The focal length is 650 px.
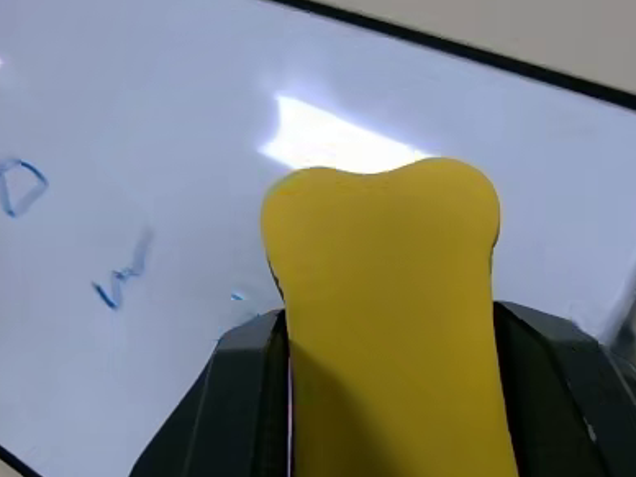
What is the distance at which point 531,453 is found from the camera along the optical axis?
0.080 m

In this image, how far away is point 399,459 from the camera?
8.2cm

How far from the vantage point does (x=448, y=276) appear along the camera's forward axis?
0.095 m

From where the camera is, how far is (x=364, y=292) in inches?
3.70

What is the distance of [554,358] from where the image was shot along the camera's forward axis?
7.7 centimetres

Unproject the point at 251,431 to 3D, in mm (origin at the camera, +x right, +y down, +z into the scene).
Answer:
(-7, 20, 66)

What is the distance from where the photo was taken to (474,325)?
9.0cm

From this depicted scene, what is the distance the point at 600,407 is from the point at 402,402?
0.026 meters

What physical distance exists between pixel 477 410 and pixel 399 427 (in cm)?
1.1

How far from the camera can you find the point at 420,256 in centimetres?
9.7

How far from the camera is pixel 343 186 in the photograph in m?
0.104

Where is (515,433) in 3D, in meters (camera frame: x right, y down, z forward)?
(0.027, 0.026, 0.086)

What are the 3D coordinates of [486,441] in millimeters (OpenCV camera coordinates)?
(22, 26, 82)

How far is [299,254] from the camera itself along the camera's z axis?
9.9 cm

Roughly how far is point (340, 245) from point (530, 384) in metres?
0.034
